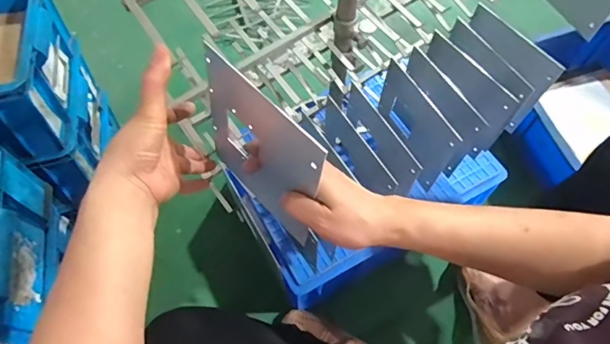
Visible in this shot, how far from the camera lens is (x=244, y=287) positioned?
1009mm

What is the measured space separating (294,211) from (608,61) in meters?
1.08

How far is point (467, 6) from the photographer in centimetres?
69.2

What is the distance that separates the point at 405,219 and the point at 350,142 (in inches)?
10.25

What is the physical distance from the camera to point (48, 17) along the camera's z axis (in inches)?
28.32

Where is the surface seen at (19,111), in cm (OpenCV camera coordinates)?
(-39.7, -8.4, 60.3)

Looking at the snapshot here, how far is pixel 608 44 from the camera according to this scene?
106.9cm

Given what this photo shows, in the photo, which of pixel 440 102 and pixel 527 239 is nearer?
pixel 527 239

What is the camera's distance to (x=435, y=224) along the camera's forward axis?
0.39 metres

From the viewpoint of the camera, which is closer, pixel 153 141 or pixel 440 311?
pixel 153 141

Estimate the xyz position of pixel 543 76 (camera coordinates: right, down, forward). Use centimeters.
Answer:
(34.4, -13.8, 64.0)

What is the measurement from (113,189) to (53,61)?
19.63 inches

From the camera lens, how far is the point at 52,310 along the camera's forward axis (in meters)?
0.30

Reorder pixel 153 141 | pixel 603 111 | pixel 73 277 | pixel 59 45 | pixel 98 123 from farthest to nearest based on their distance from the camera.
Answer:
pixel 603 111
pixel 98 123
pixel 59 45
pixel 153 141
pixel 73 277

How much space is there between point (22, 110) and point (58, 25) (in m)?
0.24

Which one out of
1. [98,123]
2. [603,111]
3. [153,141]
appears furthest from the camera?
[603,111]

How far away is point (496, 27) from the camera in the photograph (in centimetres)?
65.4

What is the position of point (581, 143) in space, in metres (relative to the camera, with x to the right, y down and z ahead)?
(0.698, -0.071, 1.117)

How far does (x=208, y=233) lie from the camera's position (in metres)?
1.02

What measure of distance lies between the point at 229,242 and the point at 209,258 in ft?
0.21

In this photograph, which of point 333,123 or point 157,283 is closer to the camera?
point 333,123

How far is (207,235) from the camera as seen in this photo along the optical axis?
1015mm

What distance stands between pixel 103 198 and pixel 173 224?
66.8 centimetres
